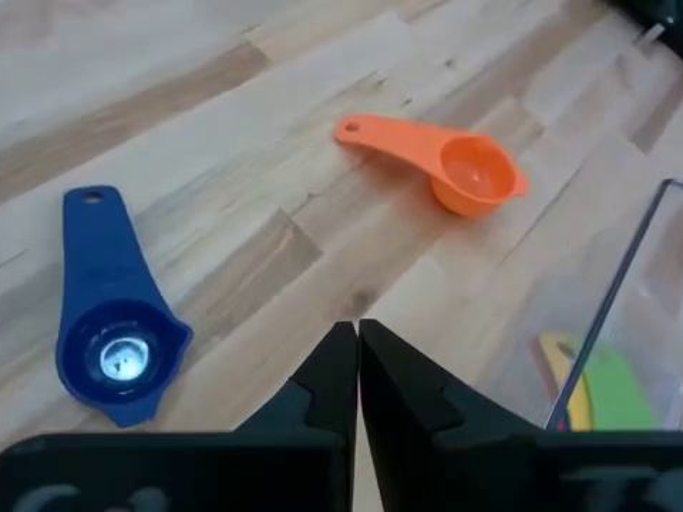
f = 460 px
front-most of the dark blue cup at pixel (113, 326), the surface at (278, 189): dark blue cup at pixel (113, 326)
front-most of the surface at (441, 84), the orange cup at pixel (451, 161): orange cup at pixel (451, 161)
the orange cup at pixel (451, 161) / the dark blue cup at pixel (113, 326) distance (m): 0.25
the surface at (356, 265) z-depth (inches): 12
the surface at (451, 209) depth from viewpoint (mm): 333
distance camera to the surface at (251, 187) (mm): 291
